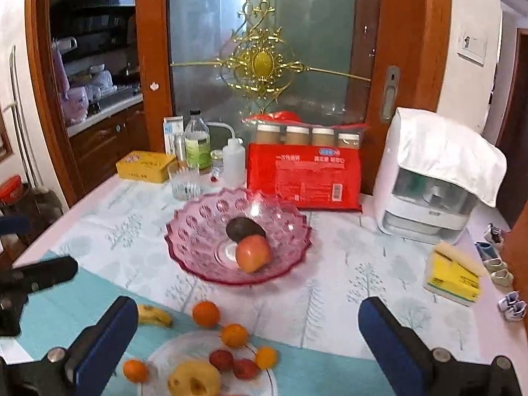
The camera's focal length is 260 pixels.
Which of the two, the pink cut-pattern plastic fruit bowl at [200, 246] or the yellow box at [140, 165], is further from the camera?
Farther: the yellow box
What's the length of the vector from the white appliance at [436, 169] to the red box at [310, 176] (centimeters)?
29.1 cm or so.
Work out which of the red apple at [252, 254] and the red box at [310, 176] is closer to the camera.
The red apple is closer.
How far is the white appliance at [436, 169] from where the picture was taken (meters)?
Its depth is about 0.416 m.
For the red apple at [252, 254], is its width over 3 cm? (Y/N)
Y
